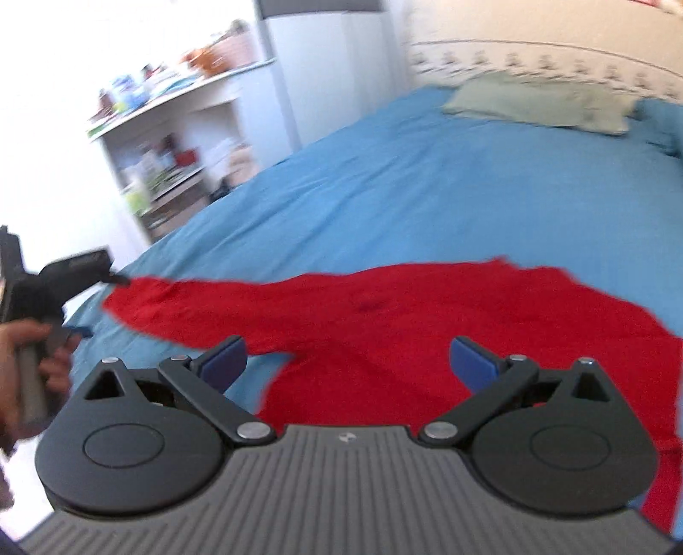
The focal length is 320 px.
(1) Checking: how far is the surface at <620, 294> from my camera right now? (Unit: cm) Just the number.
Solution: 32.1
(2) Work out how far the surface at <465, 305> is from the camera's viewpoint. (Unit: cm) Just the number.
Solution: 36.1
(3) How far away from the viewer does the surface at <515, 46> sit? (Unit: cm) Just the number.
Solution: 100.1
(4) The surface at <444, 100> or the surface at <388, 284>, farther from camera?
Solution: surface at <444, 100>
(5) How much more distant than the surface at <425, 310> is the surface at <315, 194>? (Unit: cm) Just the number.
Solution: 30.1
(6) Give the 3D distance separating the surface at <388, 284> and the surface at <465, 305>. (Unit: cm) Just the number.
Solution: 10.5
